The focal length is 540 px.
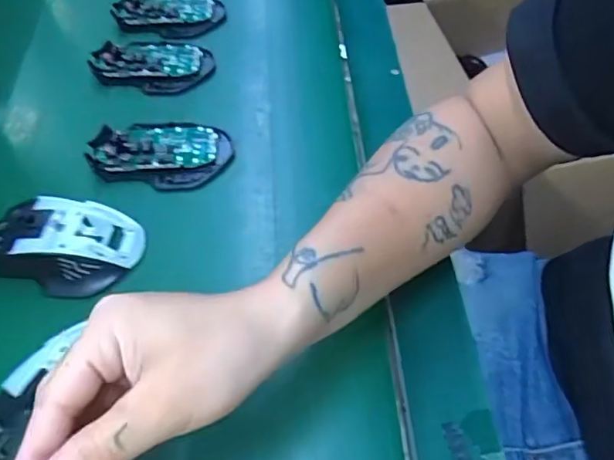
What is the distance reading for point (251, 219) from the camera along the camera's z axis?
1.358 ft

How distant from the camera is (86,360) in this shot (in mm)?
229

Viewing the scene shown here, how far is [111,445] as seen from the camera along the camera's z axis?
0.22m

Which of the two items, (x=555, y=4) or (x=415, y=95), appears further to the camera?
(x=415, y=95)

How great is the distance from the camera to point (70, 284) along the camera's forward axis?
1.237ft

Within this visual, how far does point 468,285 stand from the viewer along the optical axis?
50.2 cm

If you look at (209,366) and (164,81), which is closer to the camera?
(209,366)

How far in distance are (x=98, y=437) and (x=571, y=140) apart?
0.921 feet

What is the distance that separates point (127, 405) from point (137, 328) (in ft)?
0.10

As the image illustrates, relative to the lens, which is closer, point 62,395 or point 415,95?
point 62,395

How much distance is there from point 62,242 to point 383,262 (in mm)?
222

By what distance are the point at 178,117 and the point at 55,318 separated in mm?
196

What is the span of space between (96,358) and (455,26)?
814 millimetres

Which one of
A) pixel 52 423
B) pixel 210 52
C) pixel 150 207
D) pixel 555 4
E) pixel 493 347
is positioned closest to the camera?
pixel 52 423

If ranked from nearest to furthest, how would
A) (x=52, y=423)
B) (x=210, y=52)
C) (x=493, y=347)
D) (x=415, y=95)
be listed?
(x=52, y=423) < (x=493, y=347) < (x=210, y=52) < (x=415, y=95)

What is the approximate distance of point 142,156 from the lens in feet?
1.45

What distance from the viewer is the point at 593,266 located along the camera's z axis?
1.629ft

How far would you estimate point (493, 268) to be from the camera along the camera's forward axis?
0.52 meters

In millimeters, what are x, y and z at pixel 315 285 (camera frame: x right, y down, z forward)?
(4, 28, 270)

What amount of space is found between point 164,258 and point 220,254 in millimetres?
41

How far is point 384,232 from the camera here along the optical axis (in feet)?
1.00

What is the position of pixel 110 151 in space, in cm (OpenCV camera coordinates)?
(-15.9, -6.3, 43.6)

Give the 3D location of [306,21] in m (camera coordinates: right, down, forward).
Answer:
(-0.001, -0.255, 0.658)
